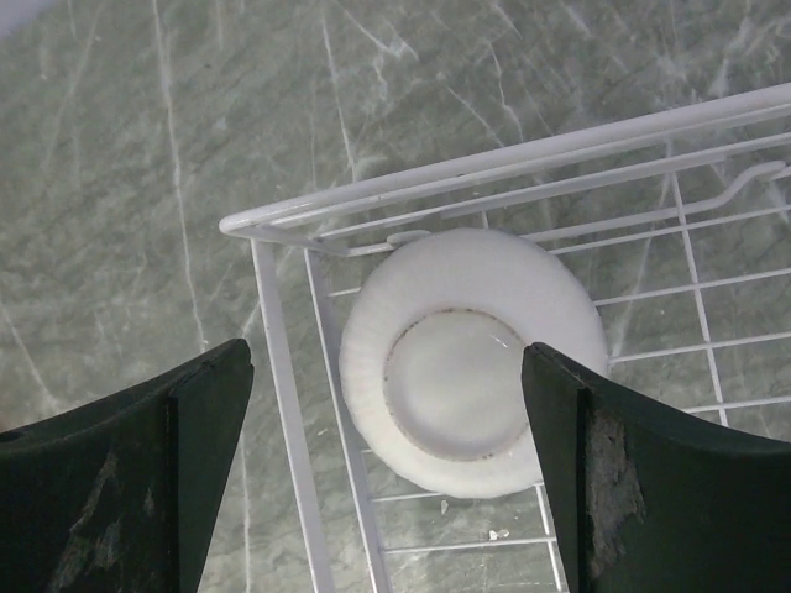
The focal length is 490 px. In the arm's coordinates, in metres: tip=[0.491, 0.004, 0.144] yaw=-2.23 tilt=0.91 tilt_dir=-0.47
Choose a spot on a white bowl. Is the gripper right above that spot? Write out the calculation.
White bowl: pixel (470, 358)
Going straight down, the gripper lands at: (410, 341)
Offset right in the image: about 0.021 m
Offset up in the image: about -0.005 m
Image right, in the arm's axes = (cos(yaw), sin(yaw)) = (cos(-2.23), sin(-2.23)) = (-0.612, -0.790)
Image up, in the arm's axes = (-sin(yaw), cos(yaw)) = (0.790, -0.612)
Move = offset right * image right + offset up * image up = 0.021 * (-0.612, -0.790) + (-0.005) * (0.790, -0.612) = (-0.017, -0.014) m
Target = tip + move = (0.491, 0.004) + (-0.017, -0.014) = (0.474, -0.010) m
Length of the move = sqrt((-0.017)^2 + (-0.014)^2) = 0.022 m
Lined up (within 0.02 m)? 0.022 >= 0.02, so no
